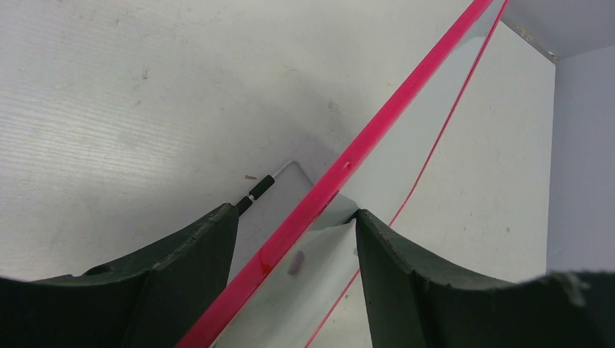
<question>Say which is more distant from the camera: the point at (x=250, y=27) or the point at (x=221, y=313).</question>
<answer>The point at (x=250, y=27).</answer>
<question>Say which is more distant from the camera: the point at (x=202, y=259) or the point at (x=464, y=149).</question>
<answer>The point at (x=464, y=149).</answer>
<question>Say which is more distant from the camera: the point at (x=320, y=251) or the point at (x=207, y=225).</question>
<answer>The point at (x=320, y=251).</answer>
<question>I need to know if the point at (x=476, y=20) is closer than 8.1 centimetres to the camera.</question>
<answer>No.</answer>
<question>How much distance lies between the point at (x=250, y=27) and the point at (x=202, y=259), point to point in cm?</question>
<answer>27.0 centimetres.</answer>
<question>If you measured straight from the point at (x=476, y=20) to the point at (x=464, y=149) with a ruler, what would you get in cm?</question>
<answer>41.9 centimetres.</answer>
